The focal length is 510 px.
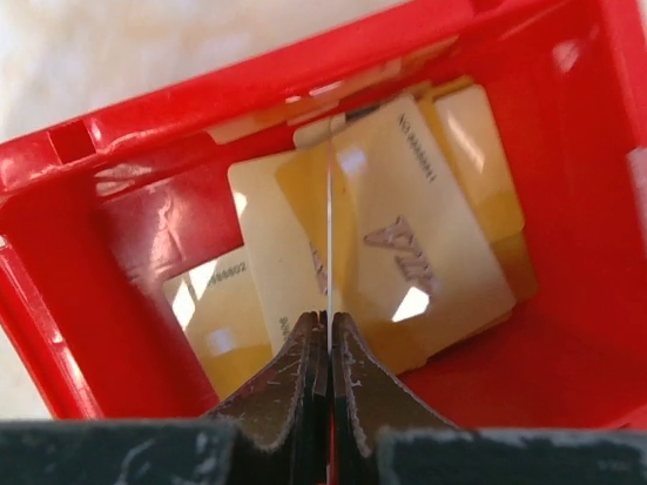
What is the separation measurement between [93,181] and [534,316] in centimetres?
15.2

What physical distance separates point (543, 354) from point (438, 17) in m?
0.114

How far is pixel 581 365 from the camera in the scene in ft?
0.508

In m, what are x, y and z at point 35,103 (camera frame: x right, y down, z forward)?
(-0.094, -0.046, 0.170)

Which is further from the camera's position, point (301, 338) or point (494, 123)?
point (494, 123)

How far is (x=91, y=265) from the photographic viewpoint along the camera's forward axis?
15.5 centimetres

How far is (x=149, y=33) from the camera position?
171mm

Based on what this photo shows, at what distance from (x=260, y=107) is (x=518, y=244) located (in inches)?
4.42

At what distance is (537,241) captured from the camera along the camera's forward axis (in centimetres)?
17.5

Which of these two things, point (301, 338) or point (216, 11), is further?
point (216, 11)

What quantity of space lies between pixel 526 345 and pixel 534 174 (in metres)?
0.059

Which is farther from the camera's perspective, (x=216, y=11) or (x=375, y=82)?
(x=216, y=11)

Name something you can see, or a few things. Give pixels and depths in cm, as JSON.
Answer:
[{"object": "thin credit card", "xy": [328, 219], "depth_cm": 16.7}]

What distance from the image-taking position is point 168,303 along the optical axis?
176mm

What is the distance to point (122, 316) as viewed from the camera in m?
0.162

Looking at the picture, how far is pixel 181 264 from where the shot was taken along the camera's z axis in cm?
17.6

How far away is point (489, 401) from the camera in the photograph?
156 millimetres

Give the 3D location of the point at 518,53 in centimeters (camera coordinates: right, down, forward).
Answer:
(5.7, -5.5, 14.6)
